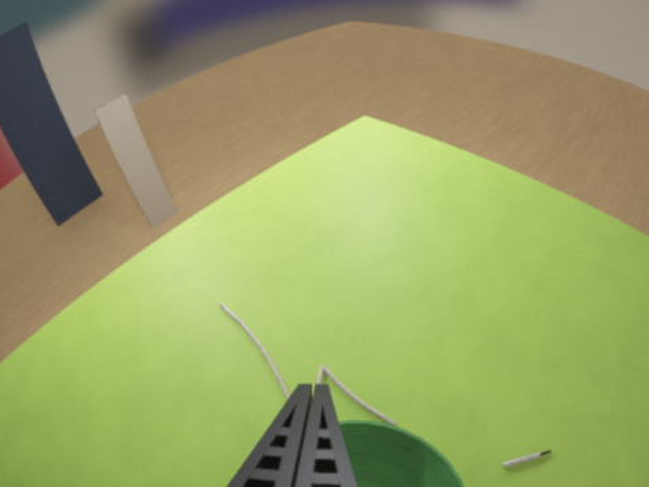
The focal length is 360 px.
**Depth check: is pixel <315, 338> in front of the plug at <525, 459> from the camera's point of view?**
No.

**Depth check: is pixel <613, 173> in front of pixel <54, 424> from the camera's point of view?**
No.

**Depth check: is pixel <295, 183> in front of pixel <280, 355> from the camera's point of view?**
No.

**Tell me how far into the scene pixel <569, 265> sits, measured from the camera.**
44.4 cm.

